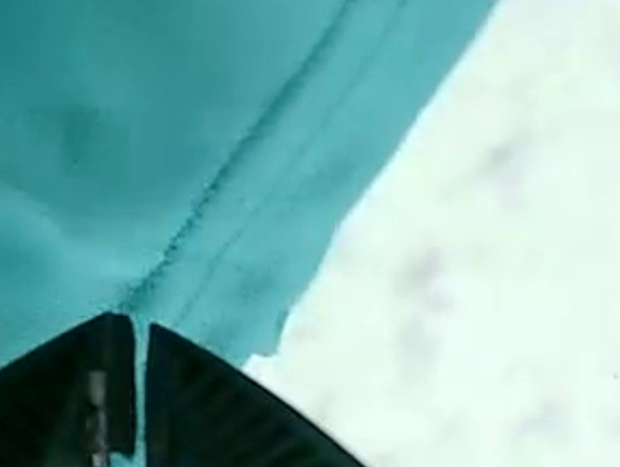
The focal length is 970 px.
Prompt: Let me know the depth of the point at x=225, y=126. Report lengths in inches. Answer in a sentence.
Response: The camera is separated from the point at x=225, y=126 by 5.6 inches.

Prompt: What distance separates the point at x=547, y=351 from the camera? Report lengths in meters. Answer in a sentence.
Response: The point at x=547, y=351 sits 0.175 meters from the camera.

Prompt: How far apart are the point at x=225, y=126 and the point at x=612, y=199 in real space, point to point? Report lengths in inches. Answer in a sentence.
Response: The distance separating the point at x=225, y=126 and the point at x=612, y=199 is roughly 2.5 inches.

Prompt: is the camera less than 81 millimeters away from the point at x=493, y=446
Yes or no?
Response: no

